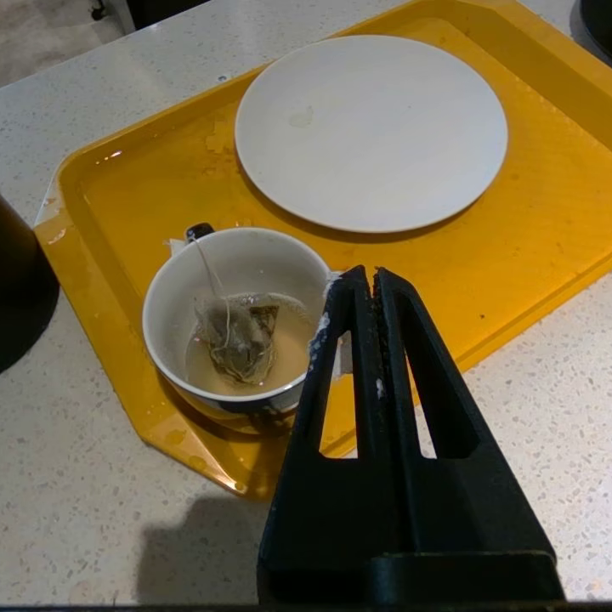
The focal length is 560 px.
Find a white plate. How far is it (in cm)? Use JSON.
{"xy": [373, 124], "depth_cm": 43.4}
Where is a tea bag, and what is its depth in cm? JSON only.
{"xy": [237, 320], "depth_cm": 30.5}
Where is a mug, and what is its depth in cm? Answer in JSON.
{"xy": [263, 262], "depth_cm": 28.7}
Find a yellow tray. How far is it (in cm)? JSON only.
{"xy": [592, 192], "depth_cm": 41.0}
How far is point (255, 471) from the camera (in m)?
0.31
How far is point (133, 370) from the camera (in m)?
0.31
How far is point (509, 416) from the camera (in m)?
0.33
